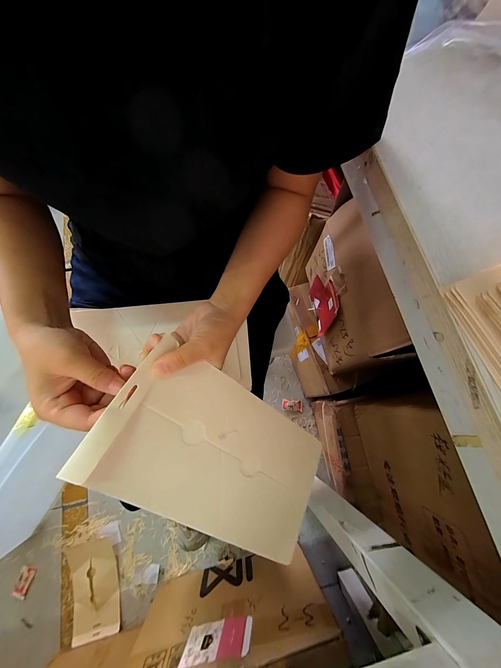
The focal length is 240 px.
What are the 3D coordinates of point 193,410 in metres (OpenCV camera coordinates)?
(-0.054, 0.073, 0.225)

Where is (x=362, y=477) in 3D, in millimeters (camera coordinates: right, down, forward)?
(274, 353, 584)

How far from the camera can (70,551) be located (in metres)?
0.71

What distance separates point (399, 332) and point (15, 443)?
726 mm

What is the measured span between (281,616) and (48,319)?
2.372ft

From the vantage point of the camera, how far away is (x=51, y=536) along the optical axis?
2.373 ft

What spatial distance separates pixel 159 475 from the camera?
0.20 metres

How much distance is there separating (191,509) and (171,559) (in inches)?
30.12

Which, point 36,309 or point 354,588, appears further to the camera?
point 354,588

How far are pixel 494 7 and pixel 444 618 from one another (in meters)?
0.61

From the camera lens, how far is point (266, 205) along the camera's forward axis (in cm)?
29.0

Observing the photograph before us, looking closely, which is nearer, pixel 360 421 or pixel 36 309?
pixel 36 309

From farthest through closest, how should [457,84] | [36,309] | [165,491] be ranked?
1. [457,84]
2. [36,309]
3. [165,491]

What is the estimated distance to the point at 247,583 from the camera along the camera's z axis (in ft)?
2.03

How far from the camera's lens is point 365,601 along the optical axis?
621 millimetres

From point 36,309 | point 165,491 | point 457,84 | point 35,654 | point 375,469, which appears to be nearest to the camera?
point 165,491

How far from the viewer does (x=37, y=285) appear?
24.2cm

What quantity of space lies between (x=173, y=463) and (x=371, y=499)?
0.59 meters

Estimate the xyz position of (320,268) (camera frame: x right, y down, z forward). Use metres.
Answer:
(0.180, -0.168, 0.612)

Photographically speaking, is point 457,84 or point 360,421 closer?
point 457,84

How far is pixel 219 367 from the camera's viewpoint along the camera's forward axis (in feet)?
0.82

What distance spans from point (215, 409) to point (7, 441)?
1.588ft

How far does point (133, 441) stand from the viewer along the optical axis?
191 millimetres
